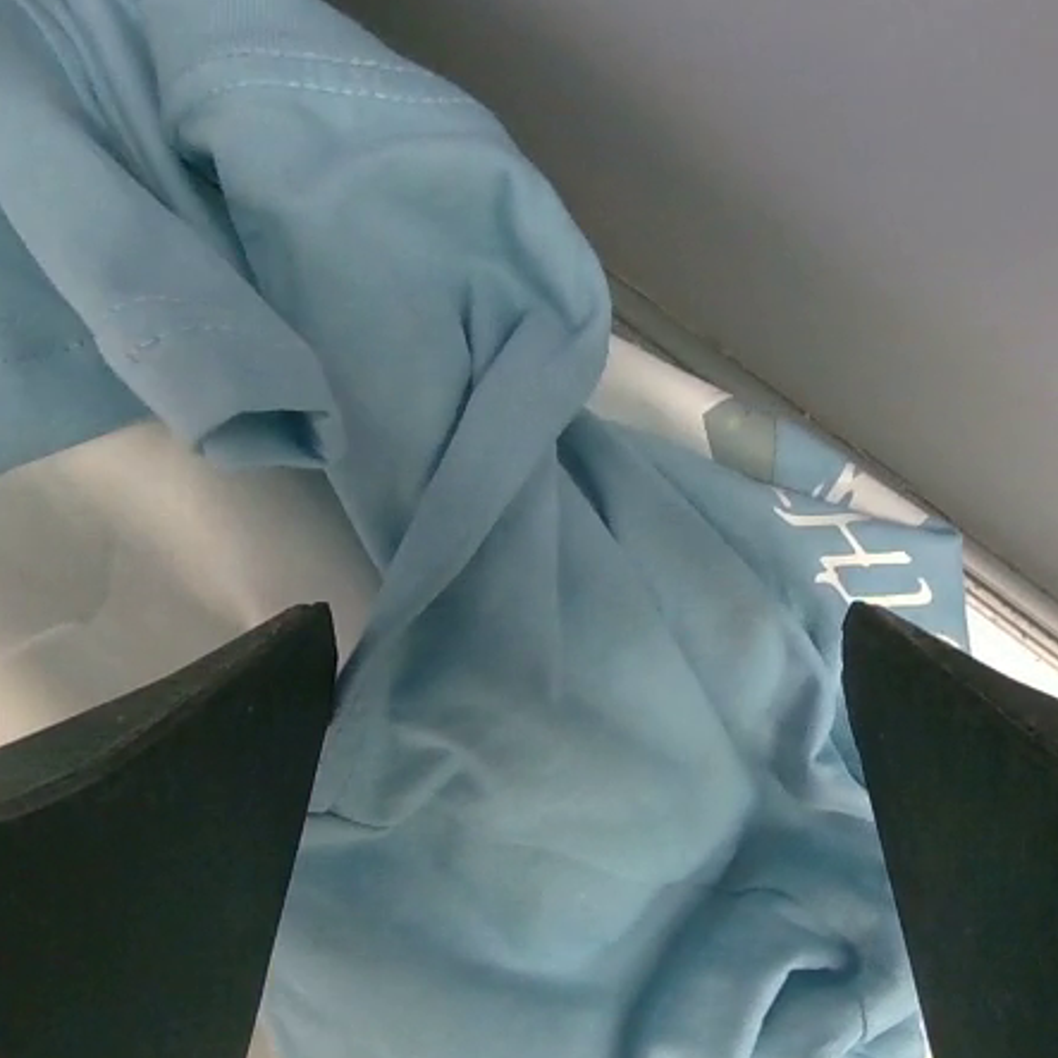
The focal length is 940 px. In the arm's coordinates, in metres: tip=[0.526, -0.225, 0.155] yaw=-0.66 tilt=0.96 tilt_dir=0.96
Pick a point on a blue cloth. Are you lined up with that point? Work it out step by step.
Blue cloth: pixel (306, 263)
Going straight down, the gripper lands at: (592, 620)
Error right in the picture ≈ -0.046 m
Error up in the picture ≈ 0.061 m
Picture right, in the arm's axes = (cos(yaw), sin(yaw)) = (cos(-0.66), sin(-0.66)) = (0.790, -0.613)
Picture up, in the arm's axes = (-sin(yaw), cos(yaw)) = (0.613, 0.790)
Move = error right × picture right + error up × picture up = -0.046 × (0.790, -0.613) + 0.061 × (0.613, 0.790) = (0.001, 0.076) m
New position = tip + move = (0.526, -0.225) + (0.001, 0.076) = (0.527, -0.149) m
Distance to move = √(0.001² + 0.076²) = 0.076 m
Lined up (within 0.02 m)? 0.076 ≥ 0.02, so no
